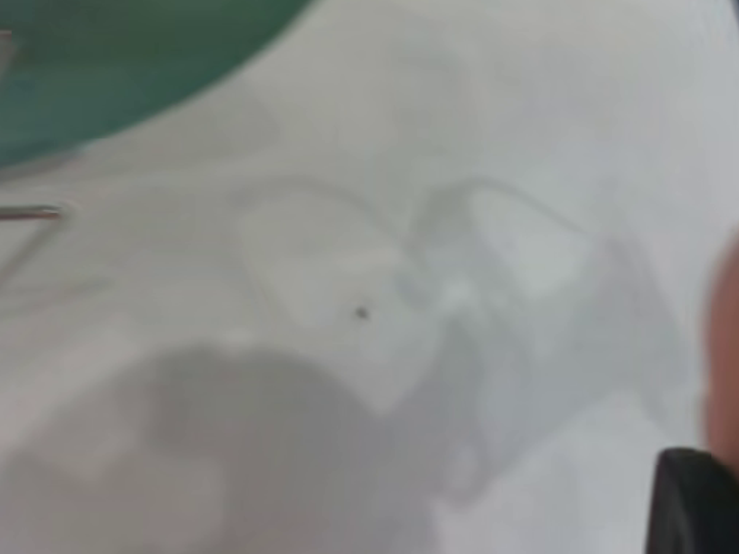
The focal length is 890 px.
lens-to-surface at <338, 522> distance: 13 in.
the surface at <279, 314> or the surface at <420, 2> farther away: The surface at <420, 2>.
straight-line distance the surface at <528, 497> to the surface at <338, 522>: 4 in.
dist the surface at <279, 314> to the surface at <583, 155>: 10 in.
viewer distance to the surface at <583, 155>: 20 in.
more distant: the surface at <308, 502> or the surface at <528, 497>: The surface at <528, 497>.
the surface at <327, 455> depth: 13 in.
